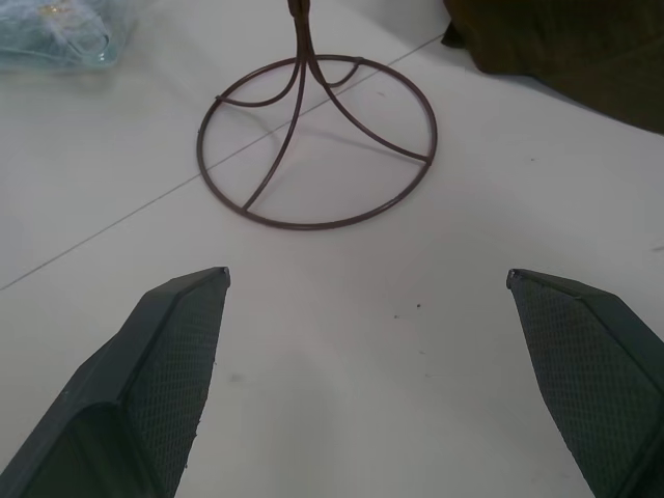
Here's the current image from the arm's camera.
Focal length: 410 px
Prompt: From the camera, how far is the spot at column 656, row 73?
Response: approx. 24.7 cm

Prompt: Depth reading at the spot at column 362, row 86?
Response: approx. 29.4 cm

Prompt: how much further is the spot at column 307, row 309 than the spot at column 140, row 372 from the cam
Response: approx. 14.7 cm

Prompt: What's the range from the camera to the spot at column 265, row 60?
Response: approx. 32.0 cm

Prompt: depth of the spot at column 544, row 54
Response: approx. 27.6 cm

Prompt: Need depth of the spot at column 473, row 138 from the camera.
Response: approx. 26.0 cm

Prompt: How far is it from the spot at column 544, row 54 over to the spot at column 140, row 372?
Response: approx. 31.7 cm

